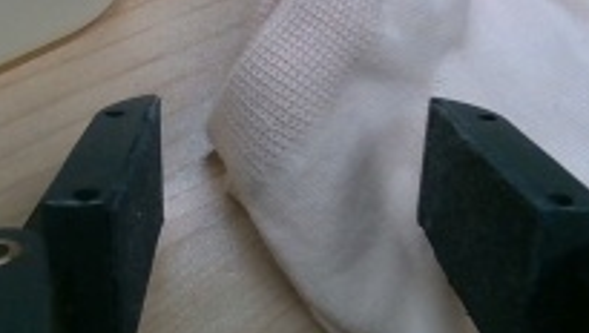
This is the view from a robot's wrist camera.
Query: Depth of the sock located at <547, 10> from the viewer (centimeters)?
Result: 15.8 cm
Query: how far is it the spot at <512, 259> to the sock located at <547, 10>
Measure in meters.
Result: 0.102 m
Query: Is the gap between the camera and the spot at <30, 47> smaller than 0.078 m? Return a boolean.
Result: false
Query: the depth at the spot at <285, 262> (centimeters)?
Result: 11.4 cm
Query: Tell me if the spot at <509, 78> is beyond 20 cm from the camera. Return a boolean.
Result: false
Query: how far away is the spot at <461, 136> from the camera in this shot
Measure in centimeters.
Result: 8.8 cm
